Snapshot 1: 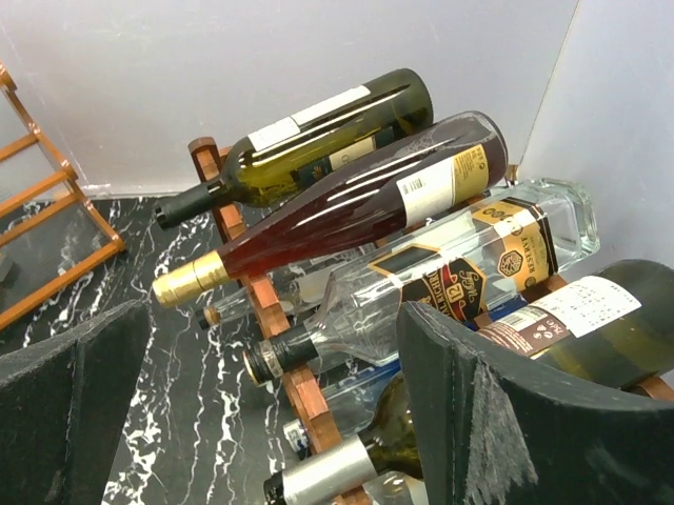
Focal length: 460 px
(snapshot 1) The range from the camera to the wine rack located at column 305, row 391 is 31.2 centimeters.
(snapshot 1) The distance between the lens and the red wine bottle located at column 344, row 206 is 38.0 centimeters.
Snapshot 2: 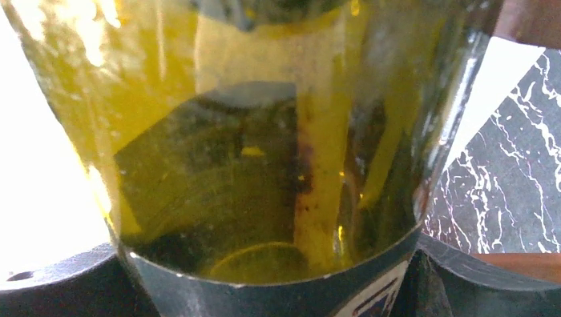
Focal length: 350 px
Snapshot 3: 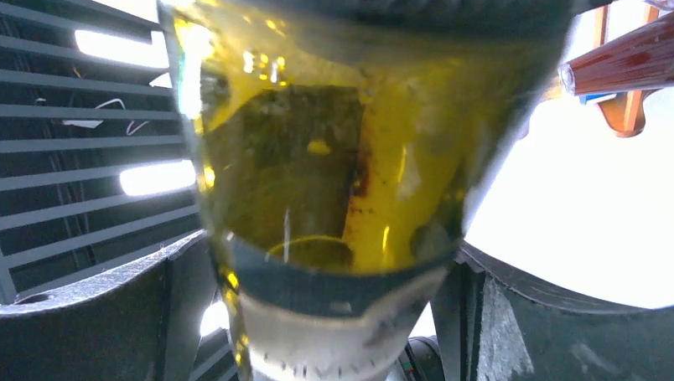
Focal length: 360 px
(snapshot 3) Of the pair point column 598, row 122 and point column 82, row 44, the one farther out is point column 82, row 44.
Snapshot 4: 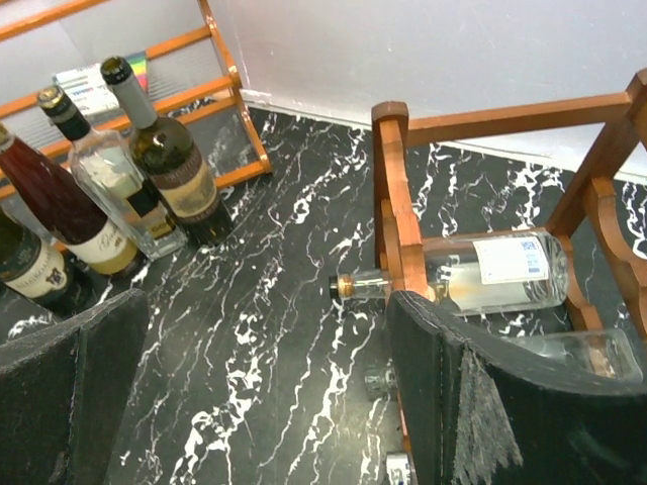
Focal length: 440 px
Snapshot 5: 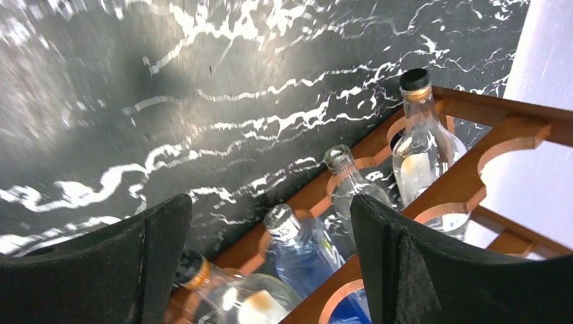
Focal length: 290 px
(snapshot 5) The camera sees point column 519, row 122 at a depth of 28.1 centimeters.
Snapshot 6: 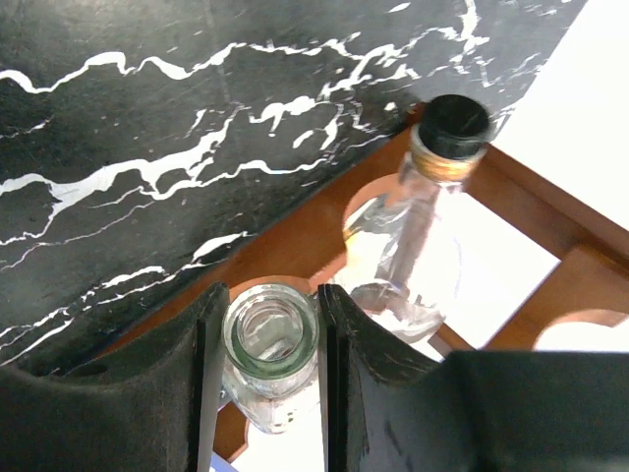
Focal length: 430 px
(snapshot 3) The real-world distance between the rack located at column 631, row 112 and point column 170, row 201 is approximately 228.9 centimeters.
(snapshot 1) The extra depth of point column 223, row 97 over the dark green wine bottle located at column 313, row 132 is 27.4 centimeters.
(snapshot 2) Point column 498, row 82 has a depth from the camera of 42.3 centimeters.
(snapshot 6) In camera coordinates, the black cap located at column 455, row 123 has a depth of 17.1 centimeters.
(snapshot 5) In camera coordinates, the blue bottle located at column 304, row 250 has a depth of 30.3 centimeters.
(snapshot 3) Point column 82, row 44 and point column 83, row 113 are 36.2 centimeters apart.
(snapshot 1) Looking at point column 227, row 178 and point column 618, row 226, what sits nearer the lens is point column 227, row 178.
